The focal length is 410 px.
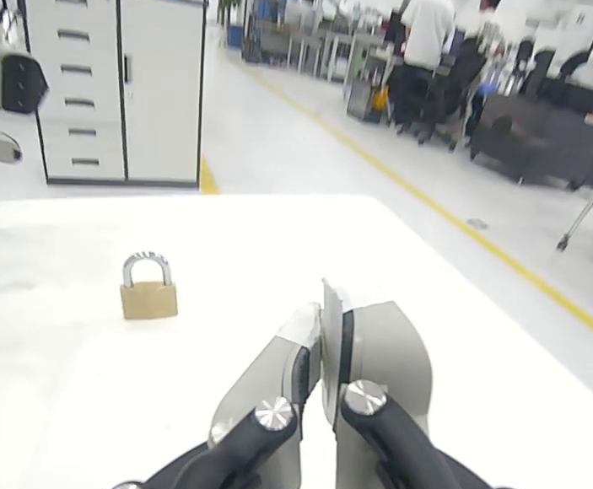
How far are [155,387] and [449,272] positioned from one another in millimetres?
373

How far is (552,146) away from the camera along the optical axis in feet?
12.518

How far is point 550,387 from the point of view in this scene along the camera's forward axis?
0.340m

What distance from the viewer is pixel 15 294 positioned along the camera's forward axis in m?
0.350

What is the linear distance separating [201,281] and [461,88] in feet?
14.084

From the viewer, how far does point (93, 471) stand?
21.7 cm

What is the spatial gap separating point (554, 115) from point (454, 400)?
4200 mm

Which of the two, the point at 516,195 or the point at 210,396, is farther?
the point at 516,195

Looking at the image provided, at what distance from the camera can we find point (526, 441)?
285 mm

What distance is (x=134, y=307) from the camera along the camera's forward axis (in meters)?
0.340

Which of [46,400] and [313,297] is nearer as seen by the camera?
[46,400]

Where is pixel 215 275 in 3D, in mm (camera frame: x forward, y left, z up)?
(423, 81, -29)

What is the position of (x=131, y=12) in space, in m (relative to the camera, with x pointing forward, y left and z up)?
(1.731, 0.663, 0.943)

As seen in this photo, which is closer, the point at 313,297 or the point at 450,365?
the point at 450,365

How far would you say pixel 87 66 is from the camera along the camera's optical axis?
5.784ft

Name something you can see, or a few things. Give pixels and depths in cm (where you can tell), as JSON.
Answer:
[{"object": "padlock", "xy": [148, 290], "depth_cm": 34.1}, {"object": "thin silver key", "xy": [330, 299]}]

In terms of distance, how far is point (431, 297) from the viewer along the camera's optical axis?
447mm

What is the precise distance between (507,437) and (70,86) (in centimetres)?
202.4
